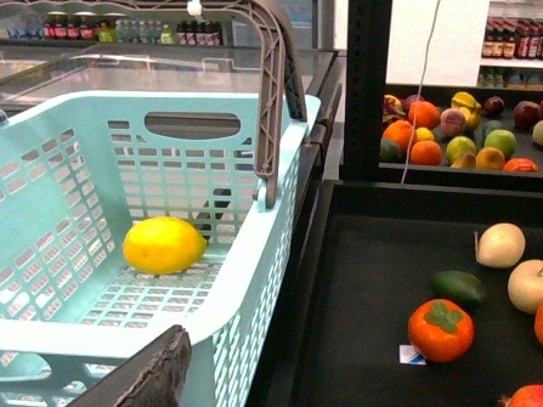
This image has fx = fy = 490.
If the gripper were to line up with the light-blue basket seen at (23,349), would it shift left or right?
I'm going with left.
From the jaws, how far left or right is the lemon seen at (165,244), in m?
0.189 m left, more or less.
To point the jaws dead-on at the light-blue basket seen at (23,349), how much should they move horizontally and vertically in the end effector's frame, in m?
Go 0.131 m left and 0.060 m down.
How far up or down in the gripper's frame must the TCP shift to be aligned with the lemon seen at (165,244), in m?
Move the gripper 0.187 m down.
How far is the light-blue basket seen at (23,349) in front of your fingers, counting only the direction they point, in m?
Estimated 0.063 m.
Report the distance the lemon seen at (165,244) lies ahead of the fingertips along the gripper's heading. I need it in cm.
The lemon seen at (165,244): 36.3 cm.
